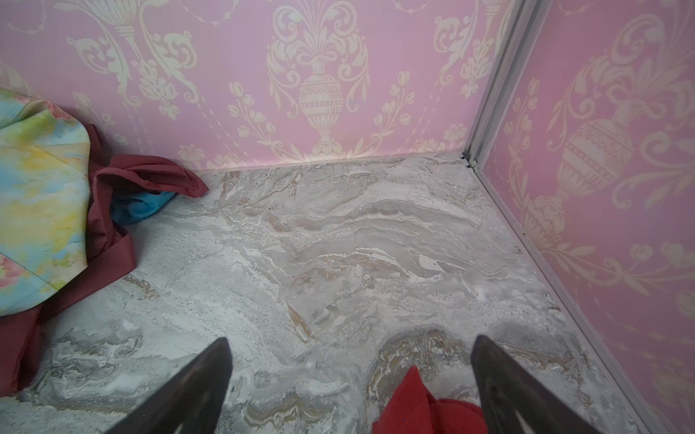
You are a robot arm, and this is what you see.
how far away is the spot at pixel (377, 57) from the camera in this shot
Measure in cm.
41.1cm

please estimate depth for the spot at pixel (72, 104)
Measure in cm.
42.2cm

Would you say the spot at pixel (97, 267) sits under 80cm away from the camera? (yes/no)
yes

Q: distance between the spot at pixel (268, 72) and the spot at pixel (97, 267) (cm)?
36.5cm

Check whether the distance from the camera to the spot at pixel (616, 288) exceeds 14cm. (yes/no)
yes

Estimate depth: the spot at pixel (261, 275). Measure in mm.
339mm

